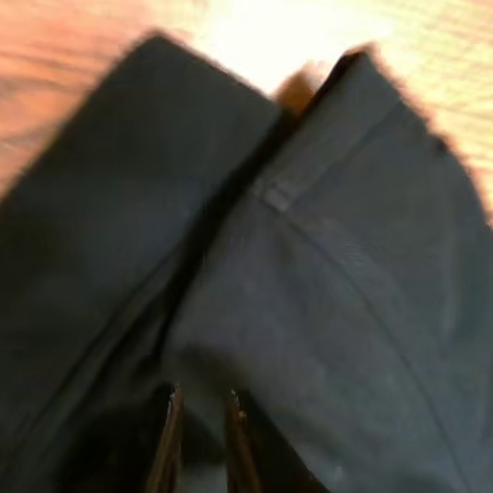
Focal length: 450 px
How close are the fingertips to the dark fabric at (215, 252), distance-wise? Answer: Around 6.7 centimeters, I'd say.
